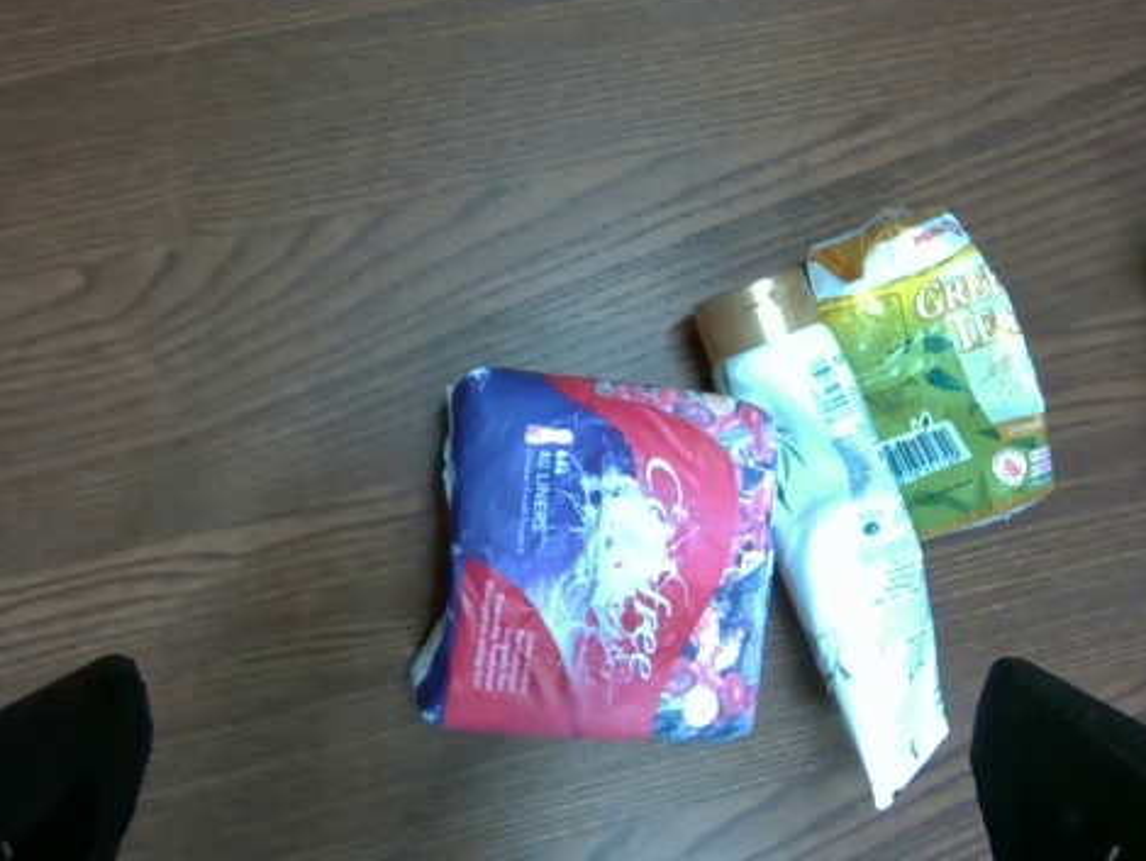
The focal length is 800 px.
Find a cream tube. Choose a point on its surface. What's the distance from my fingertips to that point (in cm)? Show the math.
Where the fingertips would meet: pixel (539, 705), depth ≈ 9.5 cm
Cream tube: pixel (849, 552), depth ≈ 31.3 cm
Ahead = object depth - fingertip depth = 31.3 - 9.5 = 21.8 cm
Right of the fingertips ≈ 12.1 cm
Down from the fingertips ≈ 1.7 cm
Total distance = √(ahead² + right² + down²) = √(21.8² + 12.1² + 1.7²) = 25.0 cm
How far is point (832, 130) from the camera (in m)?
0.375
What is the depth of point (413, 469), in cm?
34.1
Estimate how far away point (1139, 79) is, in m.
0.392
